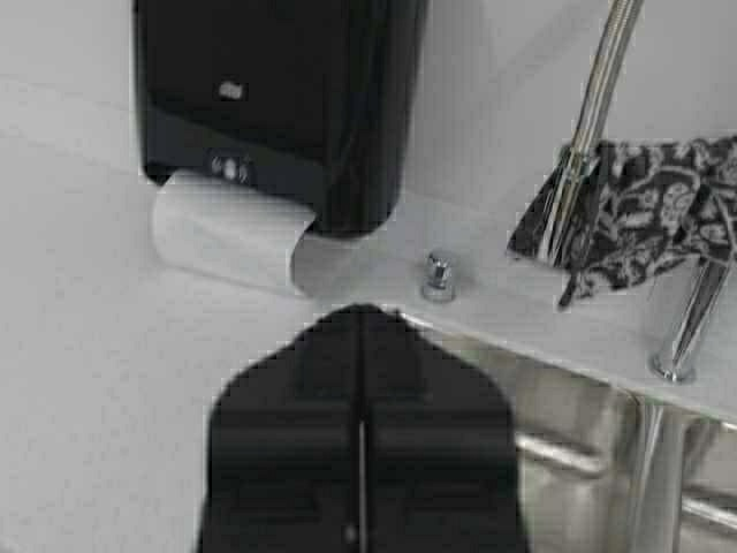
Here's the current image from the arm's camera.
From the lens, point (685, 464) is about 814 mm away.
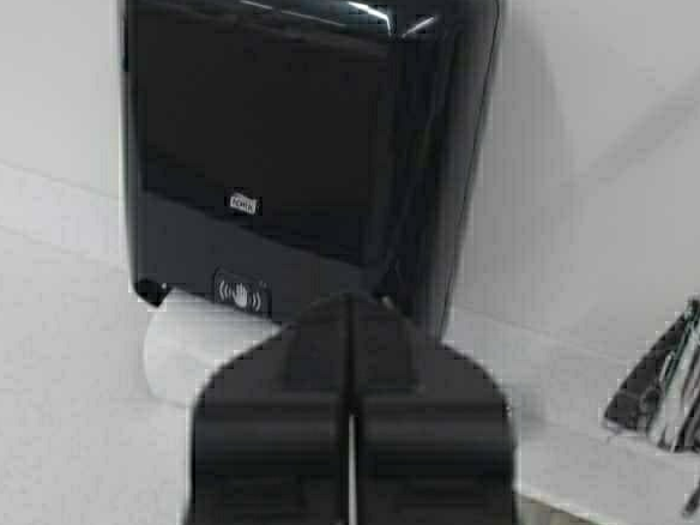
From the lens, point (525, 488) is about 724 mm away.
